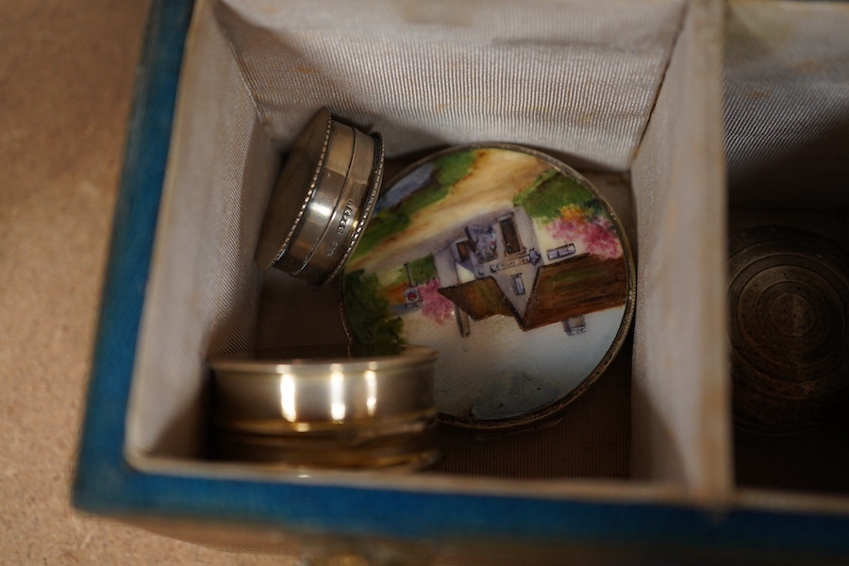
Q: How far does the camera sit from the silver plated jar @ (322, 199) in centimetres? Just the number.
A: 17
Q: How far does the camera sit from the silver cylindrical box @ (325, 406) in centimetres? Just the number.
A: 15
Q: How far does the camera sit from the round enamel disc in centimetres? Just the number.
A: 19
Q: How far does the camera sit from point (761, 182) in centimetres? Just the number.
A: 20
Q: How far does the camera sit from point (619, 39) in centimetres? Just the number.
A: 17
Q: How far does the camera sit from point (181, 216) in centimetres? Just the number.
A: 15
Q: Under 43 cm from the camera, point (67, 140)?
A: Yes
